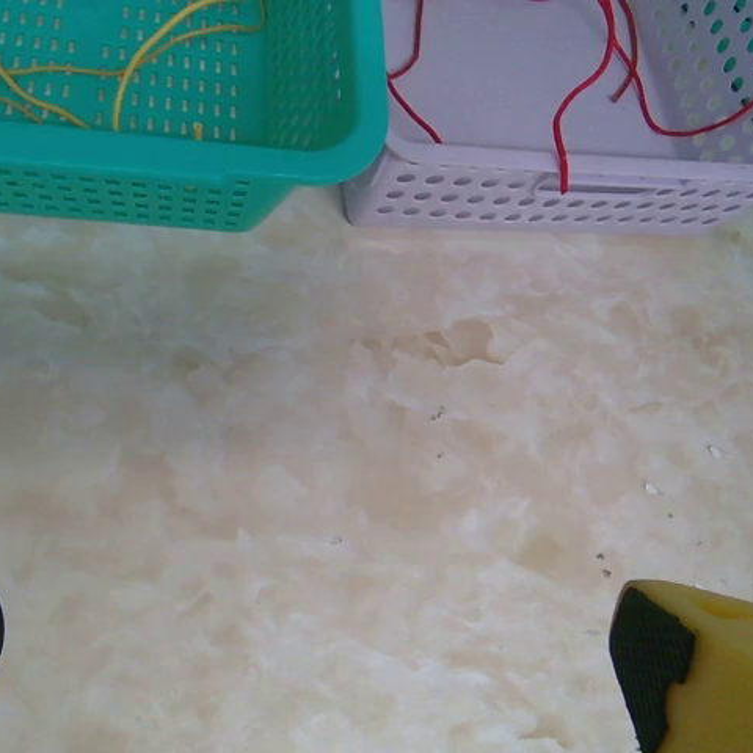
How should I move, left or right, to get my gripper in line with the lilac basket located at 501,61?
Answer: right
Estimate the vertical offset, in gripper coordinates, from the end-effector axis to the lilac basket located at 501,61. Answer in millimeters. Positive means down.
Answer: -84
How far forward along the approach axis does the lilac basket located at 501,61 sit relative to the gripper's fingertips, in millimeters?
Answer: 384
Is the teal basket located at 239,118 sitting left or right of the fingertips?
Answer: left
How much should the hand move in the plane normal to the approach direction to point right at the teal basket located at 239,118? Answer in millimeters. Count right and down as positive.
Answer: [-37, -53]
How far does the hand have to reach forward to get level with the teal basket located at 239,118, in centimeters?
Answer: 30.5
